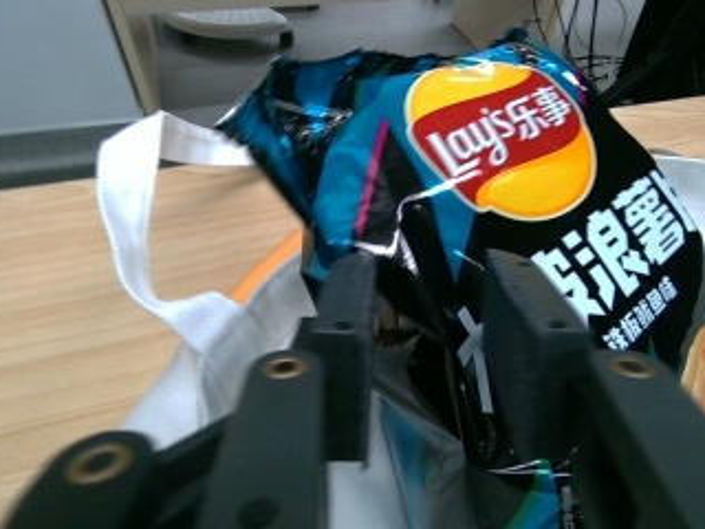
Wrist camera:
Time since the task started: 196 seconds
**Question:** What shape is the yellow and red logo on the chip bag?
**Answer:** Round, roughly circular

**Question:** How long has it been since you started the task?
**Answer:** 196 seconds

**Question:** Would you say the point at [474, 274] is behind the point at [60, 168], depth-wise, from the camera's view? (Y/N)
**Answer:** N

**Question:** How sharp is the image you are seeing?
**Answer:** The image is somewhat soft and grainy, though the large print is still readable.

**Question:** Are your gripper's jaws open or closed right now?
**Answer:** The jaws are open, with a gap between them.

